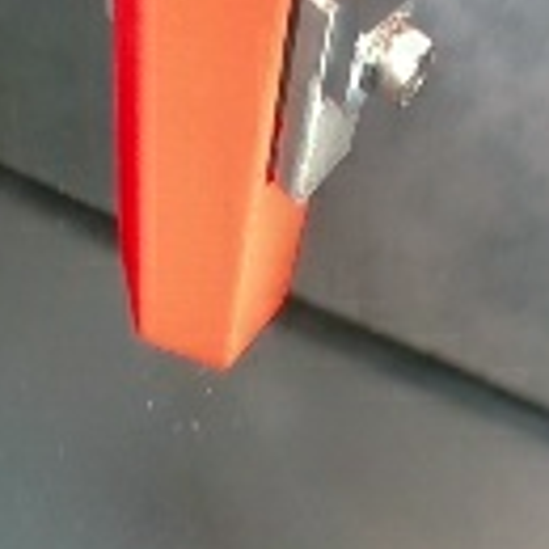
Operator: How much distance separates the camera from the surface at (82, 124) (millimeters)? Leave out the unit.
Robot: 292
Operator: From the surface at (386, 491), how far is the surface at (331, 470) (millimeters)? Leave out the unit.
Robot: 21
Operator: Can you measure the surface at (356, 61) to the surface at (306, 234) (millimeters)? Leave out the unit.
Robot: 179
Operator: What distance separates the surface at (356, 61) from the camera (millimeters)? Leave out the unit.
Robot: 108
Operator: From the camera's point of view, is the surface at (323, 73) more than 300 millimetres away? (yes/no)
Robot: no
